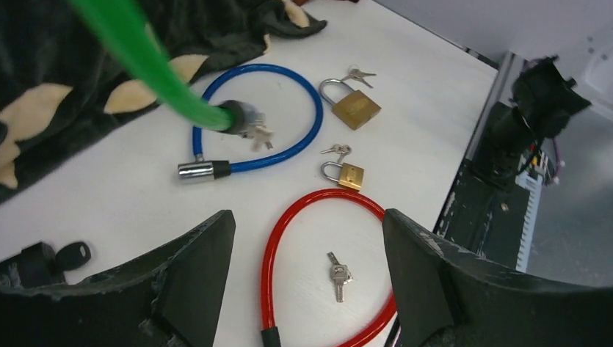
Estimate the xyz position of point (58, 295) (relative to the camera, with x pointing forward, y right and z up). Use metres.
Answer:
(0.046, -0.036, -0.018)

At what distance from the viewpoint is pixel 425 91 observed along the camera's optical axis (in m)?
0.572

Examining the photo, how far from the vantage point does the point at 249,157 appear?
42.6cm

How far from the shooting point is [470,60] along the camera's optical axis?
0.653 meters

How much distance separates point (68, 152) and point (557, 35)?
34.60 inches

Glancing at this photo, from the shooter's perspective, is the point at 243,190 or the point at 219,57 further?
the point at 219,57

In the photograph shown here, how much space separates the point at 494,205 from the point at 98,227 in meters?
0.517

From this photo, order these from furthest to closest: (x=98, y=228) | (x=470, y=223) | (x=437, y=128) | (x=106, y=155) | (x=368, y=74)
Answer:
(x=368, y=74), (x=437, y=128), (x=470, y=223), (x=106, y=155), (x=98, y=228)

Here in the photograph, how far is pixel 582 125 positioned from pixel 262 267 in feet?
2.240

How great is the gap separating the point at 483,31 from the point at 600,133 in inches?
12.54

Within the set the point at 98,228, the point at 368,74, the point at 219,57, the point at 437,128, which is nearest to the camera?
the point at 98,228

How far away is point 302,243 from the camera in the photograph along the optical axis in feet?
1.240

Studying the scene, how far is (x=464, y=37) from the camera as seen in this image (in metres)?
0.734

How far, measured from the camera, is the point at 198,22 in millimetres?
460

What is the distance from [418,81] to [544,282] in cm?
57.4

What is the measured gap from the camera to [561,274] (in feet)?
1.391

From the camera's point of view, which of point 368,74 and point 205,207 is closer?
point 205,207

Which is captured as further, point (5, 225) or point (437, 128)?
point (437, 128)

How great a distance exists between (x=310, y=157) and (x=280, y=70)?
0.554 ft

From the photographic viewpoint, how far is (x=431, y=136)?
1.686 ft

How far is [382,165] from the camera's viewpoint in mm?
463

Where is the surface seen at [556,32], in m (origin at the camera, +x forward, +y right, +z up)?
(0.638, 0.514, 0.290)

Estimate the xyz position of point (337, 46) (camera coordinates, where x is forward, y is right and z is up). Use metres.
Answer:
(0.587, 0.057, 0.236)
